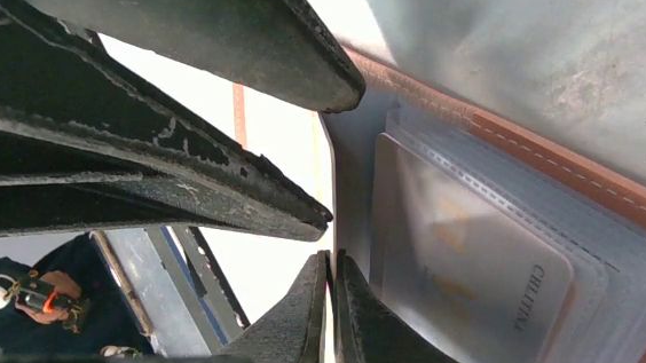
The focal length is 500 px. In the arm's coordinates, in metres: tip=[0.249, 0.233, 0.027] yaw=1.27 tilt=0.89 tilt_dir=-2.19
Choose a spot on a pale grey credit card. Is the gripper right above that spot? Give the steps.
Pale grey credit card: at (491, 276)
Where the gripper would land: (374, 239)
Offset right in the picture ≈ 0.049 m
Offset up in the picture ≈ 0.031 m (measured in the arm's xy plane; from this camera angle, the point appears below the landing spot)
Picture right, in the arm's axes = (cos(yaw), sin(yaw)) = (cos(1.27), sin(1.27)) = (0.296, 0.955)
Picture up, in the arm's axes = (-sin(yaw), cos(yaw)) = (-0.955, 0.296)
Move = offset right × picture right + offset up × picture up = 0.049 × (0.296, 0.955) + 0.031 × (-0.955, 0.296) = (-0.015, 0.056) m
Target = tip + move = (0.249, 0.233) + (-0.015, 0.056) = (0.234, 0.289) m
Distance to move = √((-0.015)² + 0.056²) = 0.058 m
Lined up (within 0.02 m)? 0.058 ≥ 0.02, so no
